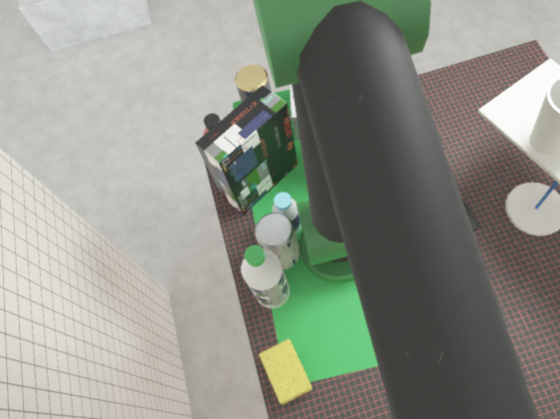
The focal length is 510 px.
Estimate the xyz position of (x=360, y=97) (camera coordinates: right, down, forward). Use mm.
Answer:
(52, -72, 323)

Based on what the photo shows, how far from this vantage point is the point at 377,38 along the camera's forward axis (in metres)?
0.335

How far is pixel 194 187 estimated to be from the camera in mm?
2025

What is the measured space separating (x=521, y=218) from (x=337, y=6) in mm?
729

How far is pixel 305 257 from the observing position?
36.10 inches

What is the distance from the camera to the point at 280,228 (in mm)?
852

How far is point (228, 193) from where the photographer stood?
3.105 feet

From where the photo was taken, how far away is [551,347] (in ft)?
2.737

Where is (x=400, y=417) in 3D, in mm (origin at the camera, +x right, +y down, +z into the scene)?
(70, 122, 295)

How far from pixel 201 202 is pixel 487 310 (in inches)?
69.24

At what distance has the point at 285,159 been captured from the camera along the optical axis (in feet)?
3.229

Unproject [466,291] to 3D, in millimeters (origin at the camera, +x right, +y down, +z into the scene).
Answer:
(107, 47, 288)

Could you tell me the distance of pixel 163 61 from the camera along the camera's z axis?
2323mm

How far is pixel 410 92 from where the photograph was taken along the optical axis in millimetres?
328

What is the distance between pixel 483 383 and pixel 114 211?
6.263 ft
